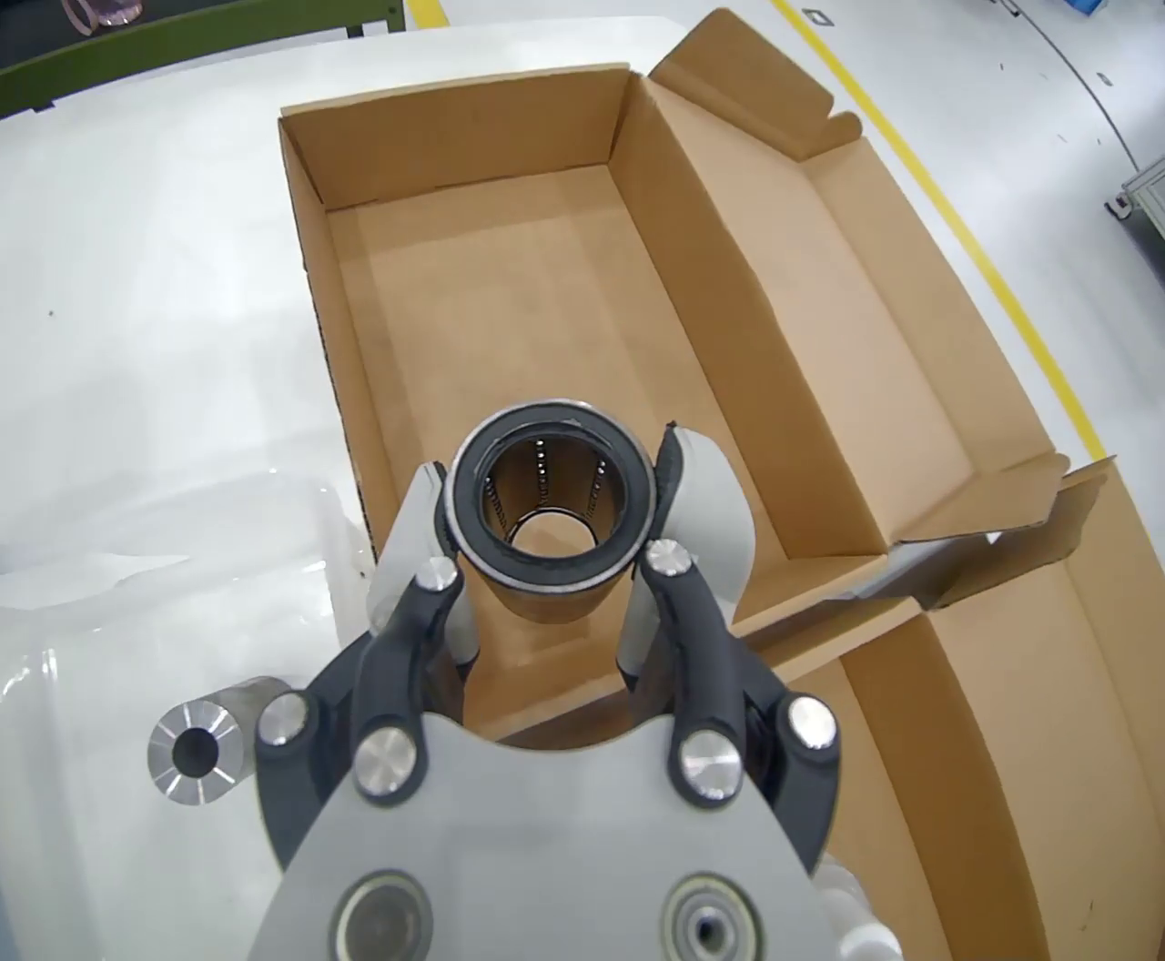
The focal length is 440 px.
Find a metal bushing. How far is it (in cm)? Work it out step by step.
Pixel: (197, 752)
Opposite edges: (206, 695), (237, 783)
Apparent size = √((237 - 206)² + (783 - 695)²) = 93 px
Physical size ≈ 3.5 cm
Depth = focal length · physical size / apparent size = 440 · 3.5 / 93 = 16.6 cm
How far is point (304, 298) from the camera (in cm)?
26.5
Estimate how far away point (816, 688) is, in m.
0.232
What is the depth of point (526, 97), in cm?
25.6
